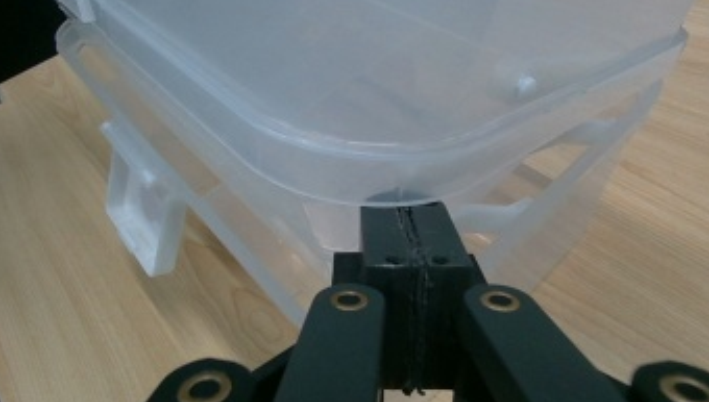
Taking depth into account, the point at [99, 121] and the point at [514, 350] are seventeen inches apart.
From where the picture was taken, the point at [53, 390] is about ten inches away.
Going straight from the point at [53, 390] to the point at [80, 88] covers twelve inches.
